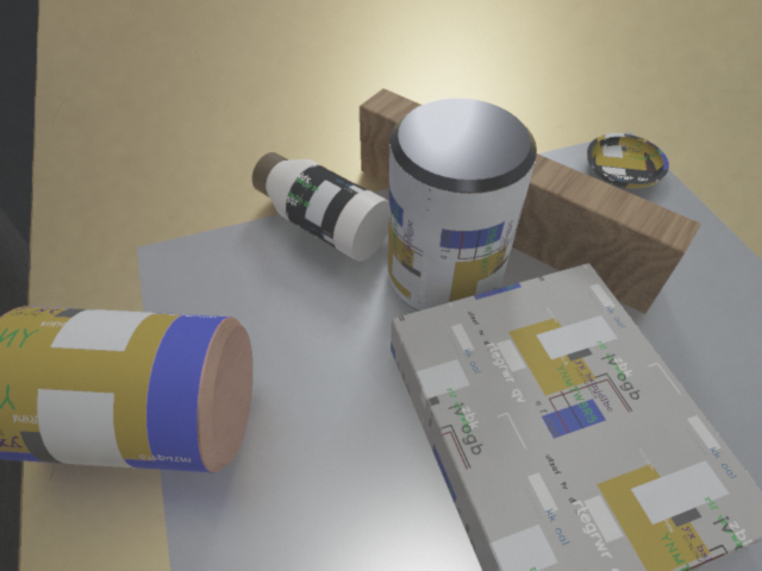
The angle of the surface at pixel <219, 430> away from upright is 0 degrees.
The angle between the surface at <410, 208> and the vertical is 0 degrees.
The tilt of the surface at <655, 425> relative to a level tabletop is 0 degrees.
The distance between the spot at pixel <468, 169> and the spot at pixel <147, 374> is 0.171 m.
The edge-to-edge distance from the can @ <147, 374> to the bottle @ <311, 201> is 0.089 m.
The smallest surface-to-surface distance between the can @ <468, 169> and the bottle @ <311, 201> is 0.011 m.
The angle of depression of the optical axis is 52 degrees.
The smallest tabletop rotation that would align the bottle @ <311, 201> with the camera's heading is 53 degrees.
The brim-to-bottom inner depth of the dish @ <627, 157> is 0.008 m.
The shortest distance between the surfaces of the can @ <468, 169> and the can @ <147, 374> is 0.095 m.
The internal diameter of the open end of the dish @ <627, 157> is 0.053 m.
